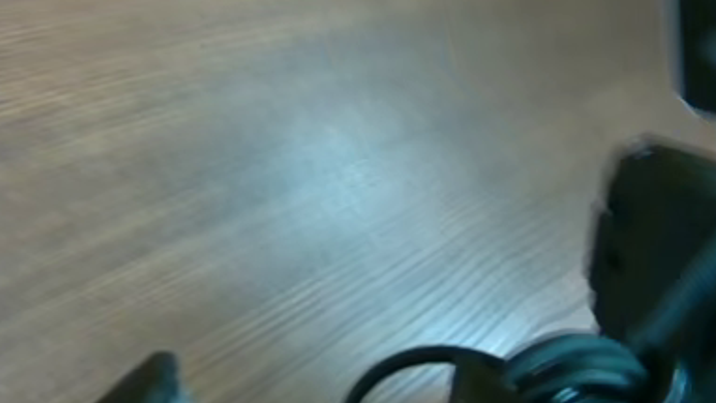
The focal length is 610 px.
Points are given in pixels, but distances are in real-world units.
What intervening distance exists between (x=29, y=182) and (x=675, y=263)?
241 mm

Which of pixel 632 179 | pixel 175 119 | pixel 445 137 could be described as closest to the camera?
pixel 632 179

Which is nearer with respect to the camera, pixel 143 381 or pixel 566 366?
pixel 143 381

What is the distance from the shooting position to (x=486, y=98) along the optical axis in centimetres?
44.5

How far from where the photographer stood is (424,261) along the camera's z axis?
1.262ft

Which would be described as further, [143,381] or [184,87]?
[184,87]

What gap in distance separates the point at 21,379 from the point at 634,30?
0.590 metres

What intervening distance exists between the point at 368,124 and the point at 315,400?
162 millimetres

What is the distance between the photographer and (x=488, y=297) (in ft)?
1.359

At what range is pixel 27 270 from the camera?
0.247 meters

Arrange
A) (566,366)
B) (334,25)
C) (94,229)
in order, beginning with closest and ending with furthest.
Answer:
(566,366) → (94,229) → (334,25)

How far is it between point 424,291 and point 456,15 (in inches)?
7.95

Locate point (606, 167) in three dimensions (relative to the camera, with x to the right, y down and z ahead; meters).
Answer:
(0.210, -0.029, 0.528)

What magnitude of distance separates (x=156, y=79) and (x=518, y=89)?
28.5cm

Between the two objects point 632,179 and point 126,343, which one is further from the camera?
point 126,343

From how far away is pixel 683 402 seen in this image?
0.396 ft

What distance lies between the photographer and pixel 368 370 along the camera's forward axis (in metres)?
0.344

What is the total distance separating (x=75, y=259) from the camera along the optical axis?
260 millimetres

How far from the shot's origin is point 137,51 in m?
0.290

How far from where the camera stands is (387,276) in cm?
36.4

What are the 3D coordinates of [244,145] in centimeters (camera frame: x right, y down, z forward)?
(-6.0, -3.0, 31.9)

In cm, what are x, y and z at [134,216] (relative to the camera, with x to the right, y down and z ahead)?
(-10.4, 0.7, 27.8)

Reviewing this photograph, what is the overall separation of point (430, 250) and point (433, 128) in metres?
0.082
